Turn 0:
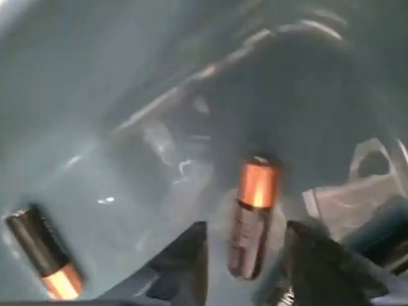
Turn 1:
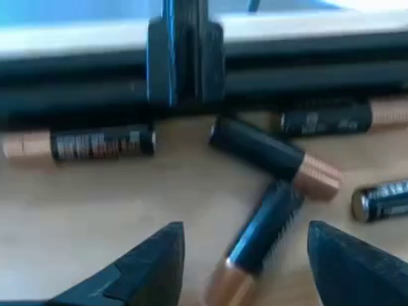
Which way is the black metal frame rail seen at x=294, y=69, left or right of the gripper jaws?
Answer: Right.
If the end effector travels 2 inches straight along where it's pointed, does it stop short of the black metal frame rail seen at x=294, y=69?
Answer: No.
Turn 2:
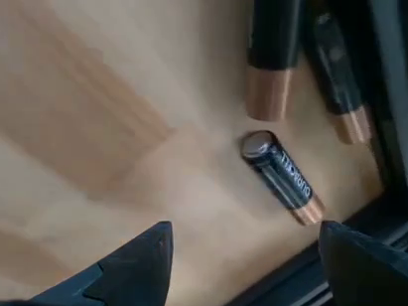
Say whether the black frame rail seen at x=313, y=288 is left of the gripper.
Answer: No.
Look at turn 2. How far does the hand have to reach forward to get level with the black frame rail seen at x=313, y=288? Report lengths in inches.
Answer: 1.3 inches.
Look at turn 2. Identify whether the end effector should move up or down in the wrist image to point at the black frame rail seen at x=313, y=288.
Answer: Down.
